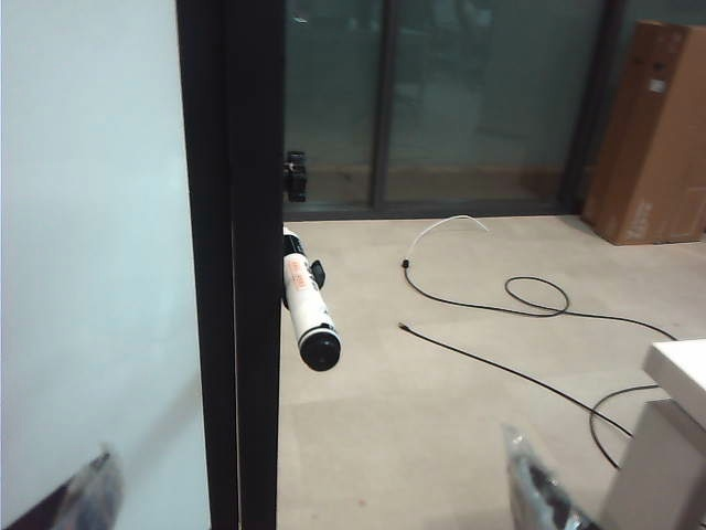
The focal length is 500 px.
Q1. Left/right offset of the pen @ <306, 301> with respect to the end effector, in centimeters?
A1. left 1.5 cm

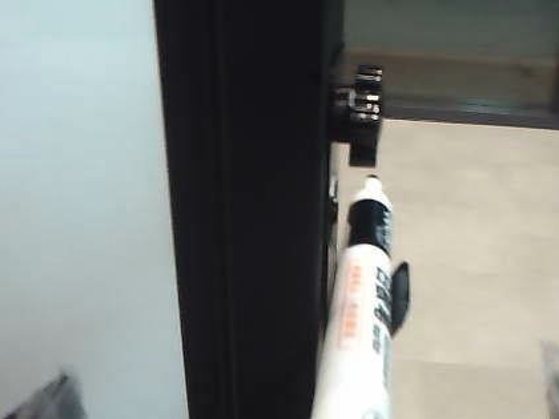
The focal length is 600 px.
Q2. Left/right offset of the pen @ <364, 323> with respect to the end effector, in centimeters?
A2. right 0.7 cm

